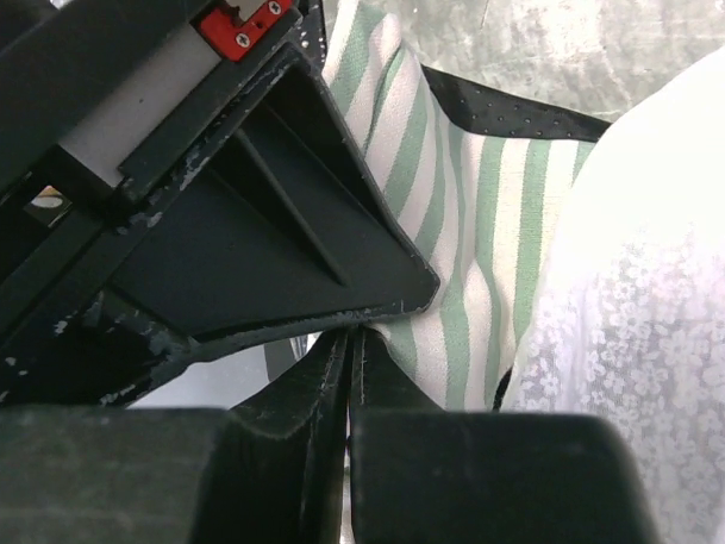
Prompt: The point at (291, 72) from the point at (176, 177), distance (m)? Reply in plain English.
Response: The Euclidean distance from the point at (291, 72) to the point at (176, 177) measures 0.036 m.

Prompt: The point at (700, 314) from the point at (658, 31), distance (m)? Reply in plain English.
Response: The Euclidean distance from the point at (700, 314) to the point at (658, 31) measures 0.156 m.

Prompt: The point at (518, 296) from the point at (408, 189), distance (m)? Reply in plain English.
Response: The Euclidean distance from the point at (518, 296) to the point at (408, 189) measures 0.056 m.

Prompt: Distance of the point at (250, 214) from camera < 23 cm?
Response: Yes

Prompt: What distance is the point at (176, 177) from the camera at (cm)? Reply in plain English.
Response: Looking through the camera, the point at (176, 177) is about 7.7 cm away.

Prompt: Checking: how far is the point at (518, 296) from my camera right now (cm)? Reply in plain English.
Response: From the lens, the point at (518, 296) is about 16.8 cm away.

